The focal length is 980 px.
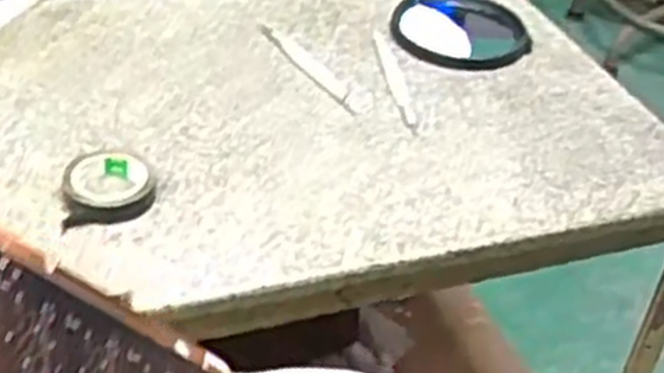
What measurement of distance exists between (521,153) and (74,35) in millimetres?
392

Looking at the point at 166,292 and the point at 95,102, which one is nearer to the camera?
the point at 166,292

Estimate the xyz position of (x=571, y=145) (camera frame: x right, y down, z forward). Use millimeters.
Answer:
(188, -33, 790)

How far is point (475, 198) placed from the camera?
72.4cm

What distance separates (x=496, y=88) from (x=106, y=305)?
0.591m

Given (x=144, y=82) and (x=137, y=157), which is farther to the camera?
(x=144, y=82)

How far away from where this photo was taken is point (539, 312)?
130.0 cm

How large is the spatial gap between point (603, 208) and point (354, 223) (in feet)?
0.612

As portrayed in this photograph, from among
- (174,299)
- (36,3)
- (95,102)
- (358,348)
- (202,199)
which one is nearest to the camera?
(174,299)

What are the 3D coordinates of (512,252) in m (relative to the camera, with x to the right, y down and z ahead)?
(0.126, 0.046, 0.701)

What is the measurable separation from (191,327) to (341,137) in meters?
0.205

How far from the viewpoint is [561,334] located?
4.221ft

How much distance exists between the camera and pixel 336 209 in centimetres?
69.4

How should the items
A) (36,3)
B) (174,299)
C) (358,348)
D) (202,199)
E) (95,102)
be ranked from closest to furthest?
(174,299) < (202,199) < (95,102) < (36,3) < (358,348)

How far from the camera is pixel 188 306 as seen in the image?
61.5 cm

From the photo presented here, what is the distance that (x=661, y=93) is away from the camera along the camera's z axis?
200.7 cm

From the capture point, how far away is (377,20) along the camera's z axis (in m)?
0.941

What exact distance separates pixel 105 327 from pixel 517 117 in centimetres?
57.1

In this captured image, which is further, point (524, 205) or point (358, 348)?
point (358, 348)

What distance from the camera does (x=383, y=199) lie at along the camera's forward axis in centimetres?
71.1

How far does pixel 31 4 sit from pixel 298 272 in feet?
1.279

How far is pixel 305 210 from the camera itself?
0.689 m

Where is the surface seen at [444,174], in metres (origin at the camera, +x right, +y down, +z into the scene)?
(0.084, -0.009, 0.741)
